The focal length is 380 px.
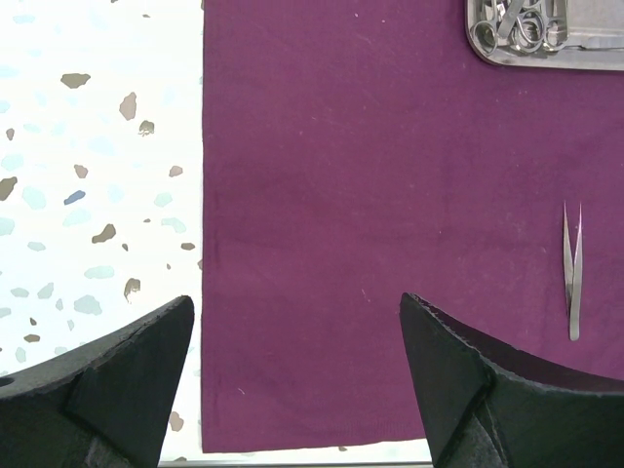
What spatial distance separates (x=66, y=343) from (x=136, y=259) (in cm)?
8.1

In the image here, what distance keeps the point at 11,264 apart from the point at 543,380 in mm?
334

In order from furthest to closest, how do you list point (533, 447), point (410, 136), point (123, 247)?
1. point (410, 136)
2. point (123, 247)
3. point (533, 447)

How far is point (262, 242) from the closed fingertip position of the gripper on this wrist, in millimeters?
158

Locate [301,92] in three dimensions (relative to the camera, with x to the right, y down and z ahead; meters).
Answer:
(-0.013, -0.114, 0.298)

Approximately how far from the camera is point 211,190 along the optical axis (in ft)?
0.96

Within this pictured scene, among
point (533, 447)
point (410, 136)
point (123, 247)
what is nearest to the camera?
point (533, 447)

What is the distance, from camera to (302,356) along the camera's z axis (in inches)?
12.28

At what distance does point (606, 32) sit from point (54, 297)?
51.6 centimetres

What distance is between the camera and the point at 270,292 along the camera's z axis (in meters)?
0.30

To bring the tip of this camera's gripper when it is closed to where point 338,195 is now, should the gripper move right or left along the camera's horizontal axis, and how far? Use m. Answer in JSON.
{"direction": "right", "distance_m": 0.025}

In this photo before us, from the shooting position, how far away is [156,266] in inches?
11.38

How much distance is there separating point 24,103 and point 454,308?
370 millimetres

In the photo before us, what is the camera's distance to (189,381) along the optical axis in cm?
29.9

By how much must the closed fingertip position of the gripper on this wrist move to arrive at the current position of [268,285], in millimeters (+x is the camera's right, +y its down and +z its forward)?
(-32, 14, 155)

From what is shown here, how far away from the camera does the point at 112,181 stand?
280mm

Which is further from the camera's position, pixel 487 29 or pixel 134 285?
pixel 487 29

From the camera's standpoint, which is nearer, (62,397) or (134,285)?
(62,397)

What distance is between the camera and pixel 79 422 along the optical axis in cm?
7.5

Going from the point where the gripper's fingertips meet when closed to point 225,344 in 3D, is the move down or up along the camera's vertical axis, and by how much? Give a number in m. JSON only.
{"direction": "down", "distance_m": 0.061}

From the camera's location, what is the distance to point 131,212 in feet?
0.93

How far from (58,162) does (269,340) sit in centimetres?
20.6

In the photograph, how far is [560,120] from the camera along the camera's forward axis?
1.113 feet

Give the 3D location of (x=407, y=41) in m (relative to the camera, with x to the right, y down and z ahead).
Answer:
(0.073, -0.161, 0.311)

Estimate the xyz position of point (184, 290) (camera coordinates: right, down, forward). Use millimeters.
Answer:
(-104, 41, 294)

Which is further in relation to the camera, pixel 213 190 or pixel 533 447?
pixel 213 190
